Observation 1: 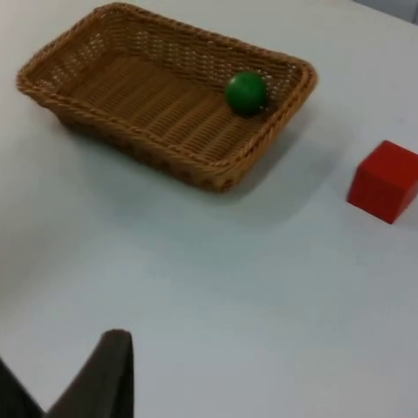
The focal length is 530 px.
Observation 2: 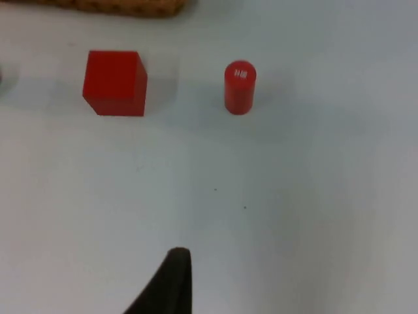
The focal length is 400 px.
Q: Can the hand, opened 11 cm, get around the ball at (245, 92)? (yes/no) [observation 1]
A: Yes
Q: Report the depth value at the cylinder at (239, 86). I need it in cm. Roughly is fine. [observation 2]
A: 36 cm.
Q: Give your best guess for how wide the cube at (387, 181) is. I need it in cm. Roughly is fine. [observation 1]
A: Just about 6 cm.
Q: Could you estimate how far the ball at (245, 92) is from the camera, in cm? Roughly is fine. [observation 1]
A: Around 57 cm.
